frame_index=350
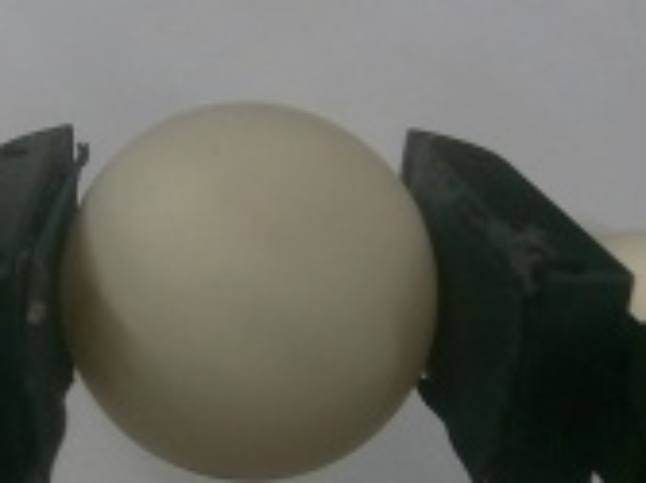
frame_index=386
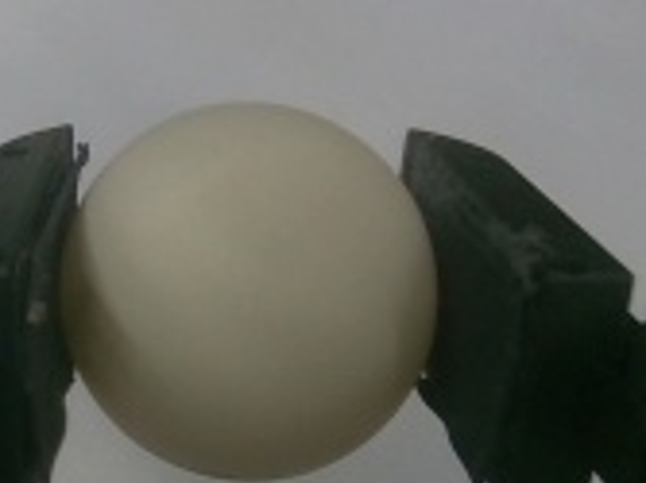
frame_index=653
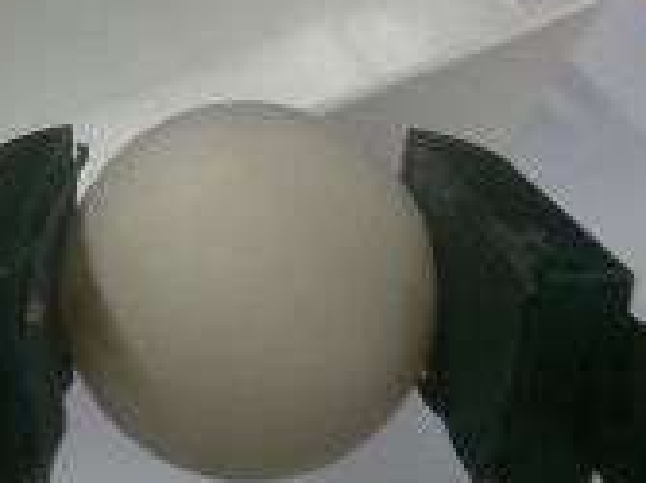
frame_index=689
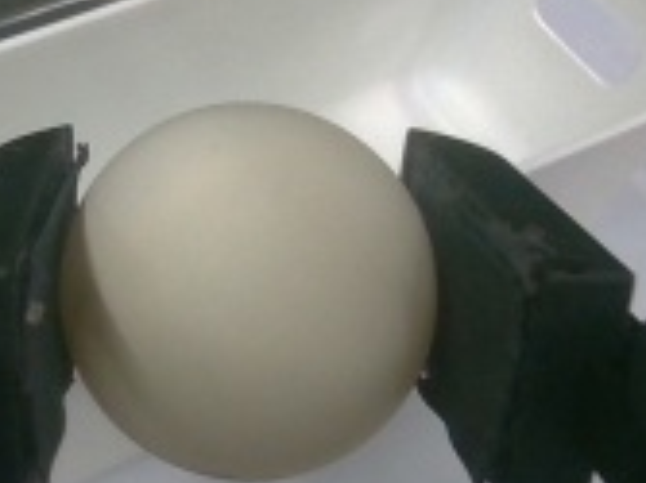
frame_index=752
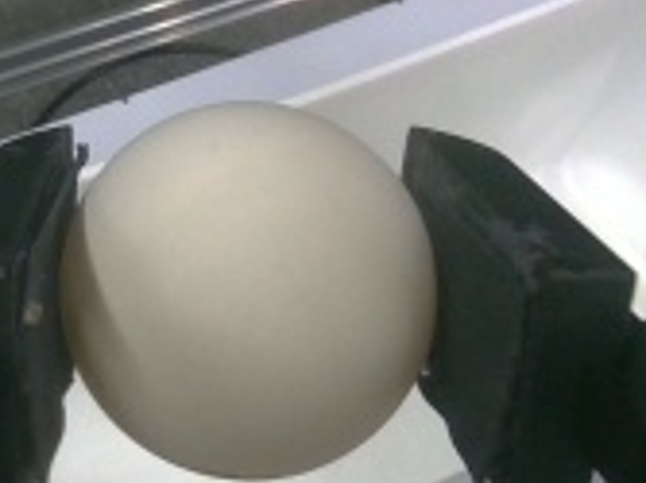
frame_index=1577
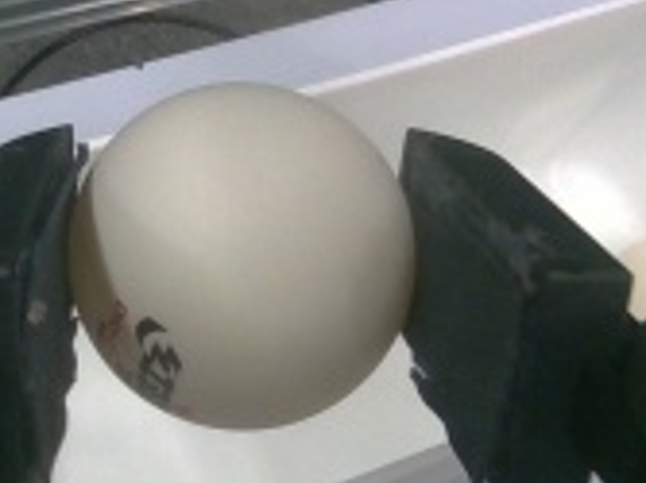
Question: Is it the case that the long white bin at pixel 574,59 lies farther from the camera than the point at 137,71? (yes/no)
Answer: No.

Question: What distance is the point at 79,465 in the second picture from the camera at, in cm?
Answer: 24.2 cm.

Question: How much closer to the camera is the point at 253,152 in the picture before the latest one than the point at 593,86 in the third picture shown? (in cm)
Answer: 27.2 cm.

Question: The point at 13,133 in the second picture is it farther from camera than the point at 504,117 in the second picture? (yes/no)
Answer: No.

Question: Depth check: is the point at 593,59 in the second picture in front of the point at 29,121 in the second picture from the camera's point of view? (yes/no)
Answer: No.

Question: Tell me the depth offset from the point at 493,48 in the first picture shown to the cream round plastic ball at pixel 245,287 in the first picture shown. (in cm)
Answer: -26.0 cm.

